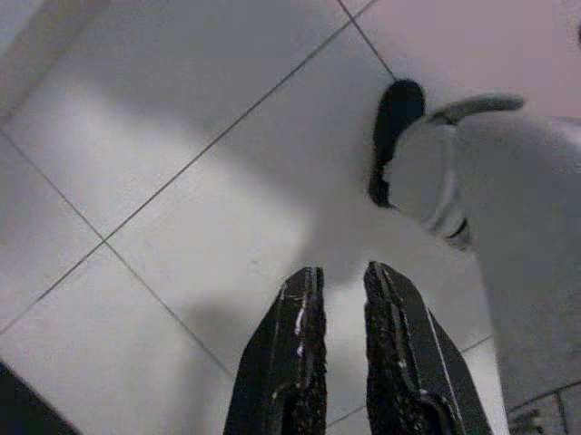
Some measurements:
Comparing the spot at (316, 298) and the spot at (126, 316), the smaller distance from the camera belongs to the spot at (316, 298).
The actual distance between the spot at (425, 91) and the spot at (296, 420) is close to 57.3 cm.
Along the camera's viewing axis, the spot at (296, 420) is 6.7 cm out.
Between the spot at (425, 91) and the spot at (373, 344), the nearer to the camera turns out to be the spot at (373, 344).
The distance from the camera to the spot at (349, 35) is 55.4 cm.
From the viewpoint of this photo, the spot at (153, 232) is 66.0 cm away.
